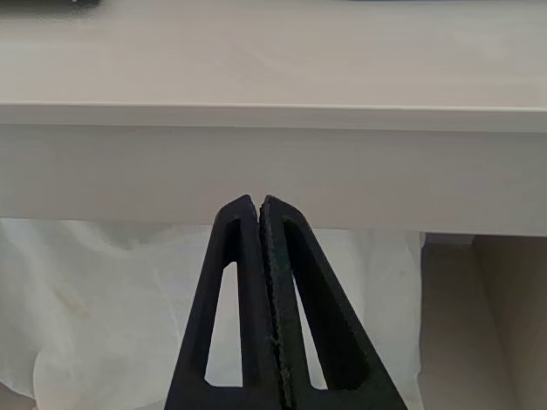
camera depth of the spot at pixel column 438, row 131:
318 millimeters
measured depth of the white cloth at column 105, row 324:
609 millimeters
camera range to the spot at pixel column 120, row 402:
654 millimeters
the spot at pixel column 416, row 283 camera depth:
627 millimeters
